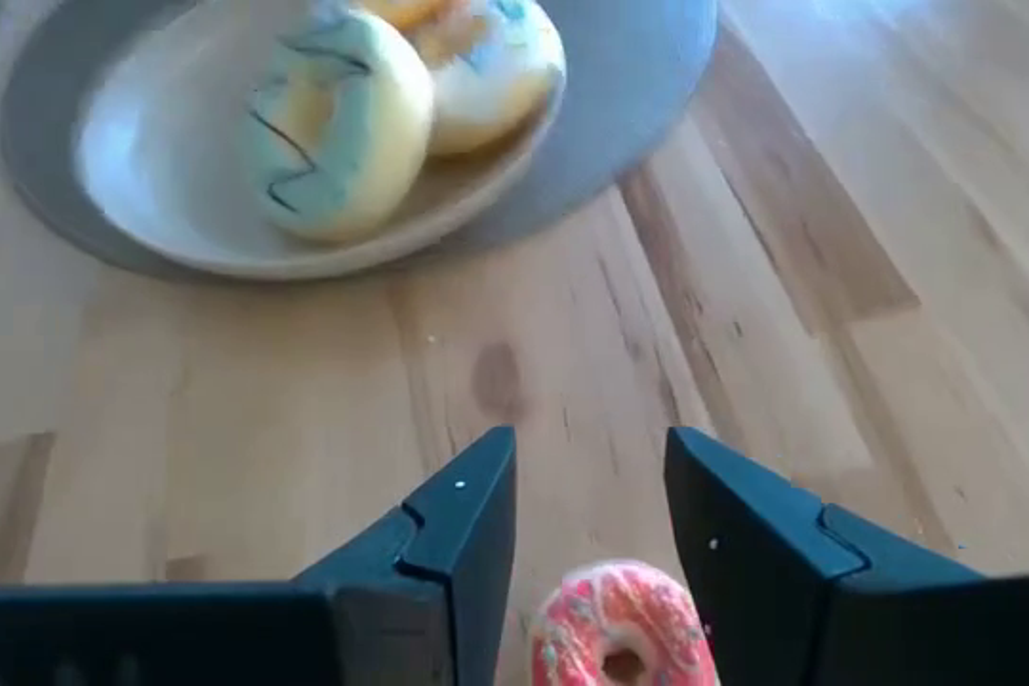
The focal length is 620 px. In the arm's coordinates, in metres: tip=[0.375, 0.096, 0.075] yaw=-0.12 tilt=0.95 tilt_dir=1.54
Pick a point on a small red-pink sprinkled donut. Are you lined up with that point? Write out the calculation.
Small red-pink sprinkled donut: at (618, 624)
Where the gripper would land if it went straight down: (613, 557)
Offset right in the image ≈ 0.000 m
Offset up in the image ≈ -0.016 m
Image right, in the arm's axes = (cos(yaw), sin(yaw)) = (cos(-0.12), sin(-0.12)) = (0.993, -0.120)
Image up, in the arm's axes = (-sin(yaw), cos(yaw)) = (0.120, 0.993)
Move = offset right × image right + offset up × image up = 0.000 × (0.993, -0.120) + (-0.016) × (0.120, 0.993) = (-0.002, -0.016) m
New position = tip + move = (0.375, 0.096) + (-0.002, -0.016) = (0.373, 0.080) m
Distance to move = √((-0.002)² + (-0.016)²) = 0.016 m
Lined up (within 0.02 m)? 0.016 < 0.02, so yes
